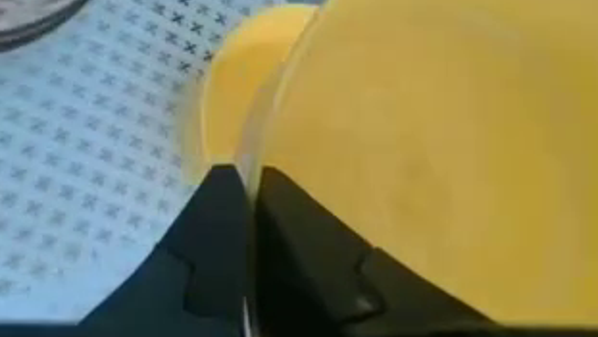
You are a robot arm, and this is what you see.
### Depth to the plain yellow mini bowl near (x=547, y=101), please.
0.169 m, roughly.

### Estimate the camera's range to the spot at pixel (x=47, y=89).
The spot at pixel (x=47, y=89) sits about 0.276 m away.

### Between the spot at pixel (x=410, y=311) and the spot at pixel (x=522, y=247), which is further from where the shot was taken?
The spot at pixel (x=522, y=247) is further.

### Not the pixel distance, the real one: how far is the plain yellow mini bowl near (x=547, y=101) from the spot at pixel (x=31, y=145)?
It comes to 0.208 m.

### From where this photo was taken, how far away is the spot at pixel (x=568, y=318)?
Depth: 0.172 m.

### Camera distance of the spot at pixel (x=372, y=166)?
Around 0.154 m.

### How much distance lies between the spot at pixel (x=372, y=166) and the spot at pixel (x=47, y=89), point to point?
Just about 0.185 m.

### How far does the spot at pixel (x=31, y=145) lie from the point of view of this shot?
Estimated at 0.270 m.

